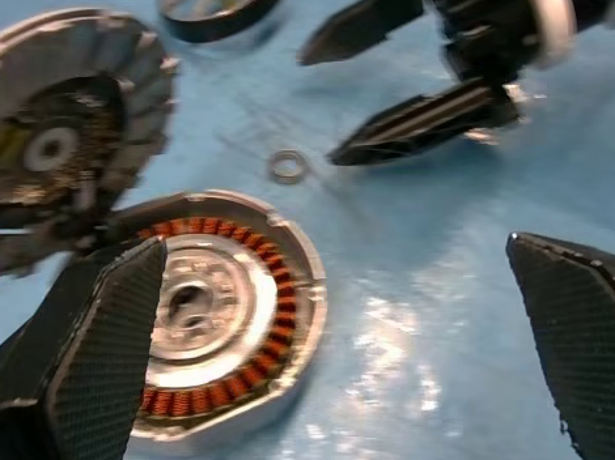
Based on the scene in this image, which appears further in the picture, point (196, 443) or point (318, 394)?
point (318, 394)

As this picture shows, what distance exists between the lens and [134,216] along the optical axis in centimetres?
19.8

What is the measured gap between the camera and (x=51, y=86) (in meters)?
0.127

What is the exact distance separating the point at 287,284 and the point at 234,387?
0.130ft

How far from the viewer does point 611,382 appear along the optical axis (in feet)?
0.244

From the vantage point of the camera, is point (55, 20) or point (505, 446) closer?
point (55, 20)

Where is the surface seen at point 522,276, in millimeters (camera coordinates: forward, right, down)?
(102, 42, 9)

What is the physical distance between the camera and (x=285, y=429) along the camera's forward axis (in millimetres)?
181

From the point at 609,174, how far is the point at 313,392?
0.581ft

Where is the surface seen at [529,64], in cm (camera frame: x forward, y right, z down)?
(21.2, 9.1, -6.8)

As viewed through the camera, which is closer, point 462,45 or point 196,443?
point 196,443

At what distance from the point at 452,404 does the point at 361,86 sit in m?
0.173

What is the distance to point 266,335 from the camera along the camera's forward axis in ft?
0.568

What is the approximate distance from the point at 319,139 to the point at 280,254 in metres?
0.092

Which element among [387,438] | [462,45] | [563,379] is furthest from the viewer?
[462,45]

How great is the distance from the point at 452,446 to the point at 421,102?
5.43 inches

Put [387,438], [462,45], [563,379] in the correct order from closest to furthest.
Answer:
[563,379] → [387,438] → [462,45]

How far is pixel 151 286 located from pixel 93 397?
1.13 inches

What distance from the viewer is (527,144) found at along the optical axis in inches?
10.28

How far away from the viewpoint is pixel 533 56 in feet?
0.679

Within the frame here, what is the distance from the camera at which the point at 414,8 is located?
253 mm

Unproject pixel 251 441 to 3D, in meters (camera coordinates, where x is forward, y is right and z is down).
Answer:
(0.179, -0.019, 0.072)

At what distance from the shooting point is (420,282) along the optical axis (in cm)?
21.5
